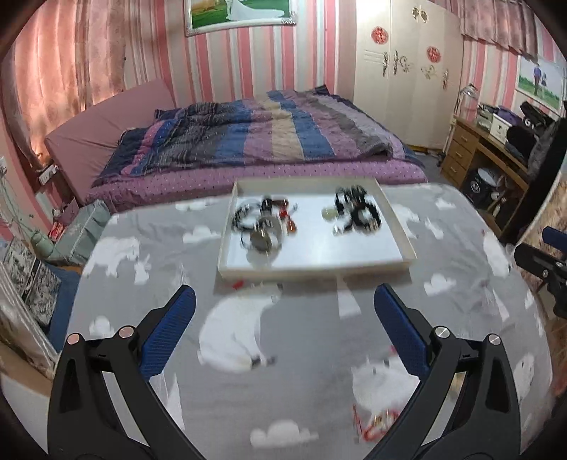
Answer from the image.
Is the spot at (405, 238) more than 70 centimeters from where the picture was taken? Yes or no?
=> No
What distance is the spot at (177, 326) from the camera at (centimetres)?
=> 8.6 centimeters
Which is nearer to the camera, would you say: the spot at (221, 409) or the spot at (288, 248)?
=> The spot at (221, 409)
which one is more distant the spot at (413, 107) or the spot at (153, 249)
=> The spot at (413, 107)
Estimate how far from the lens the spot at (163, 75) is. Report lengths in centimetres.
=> 203.1 centimeters
